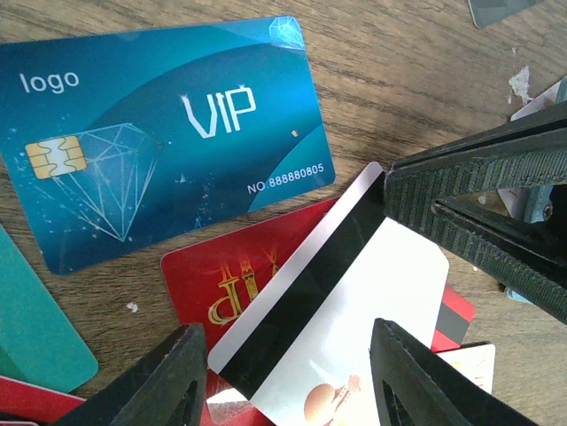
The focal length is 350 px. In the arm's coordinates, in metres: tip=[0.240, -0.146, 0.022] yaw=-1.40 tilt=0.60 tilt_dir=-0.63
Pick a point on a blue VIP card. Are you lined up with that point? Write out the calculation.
Blue VIP card: pixel (143, 138)
Where the gripper would land if it went straight down: (270, 328)
Error right in the image ≈ -0.036 m
Error up in the image ≈ 0.056 m
Image right, in the arm's axes = (cos(yaw), sin(yaw)) = (cos(-1.40), sin(-1.40)) = (0.170, -0.985)
Image up, in the arm's axes = (-sin(yaw), cos(yaw)) = (0.985, 0.170)
Move = error right · image right + error up · image up = -0.036 · (0.170, -0.985) + 0.056 · (0.985, 0.170) = (0.049, 0.045) m
Goal = tip + move = (0.240, -0.146) + (0.049, 0.045) = (0.289, -0.101) m
Distance to move = √(0.049² + 0.045²) = 0.067 m
Lined up (within 0.02 m)? 0.067 ≥ 0.02, so no
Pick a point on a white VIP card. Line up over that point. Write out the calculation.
White VIP card: pixel (473, 361)
Where the gripper would land if it went straight down: (270, 328)
Error right in the image ≈ 0.097 m
Error up in the image ≈ -0.031 m
Image right, in the arm's axes = (cos(yaw), sin(yaw)) = (cos(-1.40), sin(-1.40)) = (0.170, -0.985)
Image up, in the arm's axes = (-sin(yaw), cos(yaw)) = (0.985, 0.170)
Move = error right · image right + error up · image up = 0.097 · (0.170, -0.985) + (-0.031) · (0.985, 0.170) = (-0.014, -0.101) m
Goal = tip + move = (0.240, -0.146) + (-0.014, -0.101) = (0.226, -0.247) m
Distance to move = √((-0.014)² + (-0.101)²) = 0.102 m
Lined up already (within 0.02 m)? 0.102 ≥ 0.02, so no
